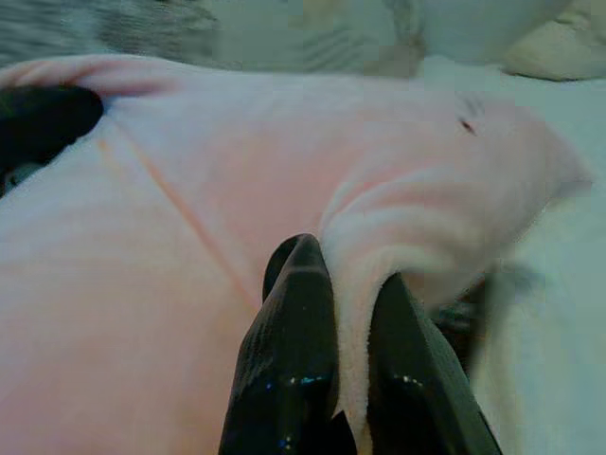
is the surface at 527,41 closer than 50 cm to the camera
no
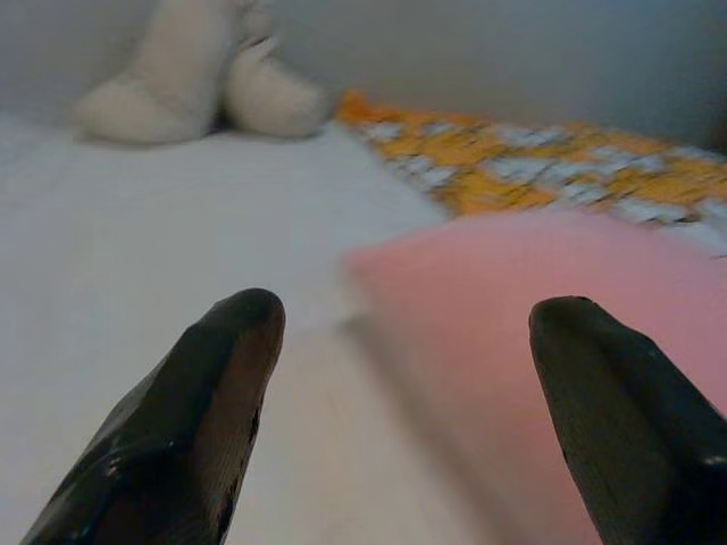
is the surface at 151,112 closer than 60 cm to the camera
no
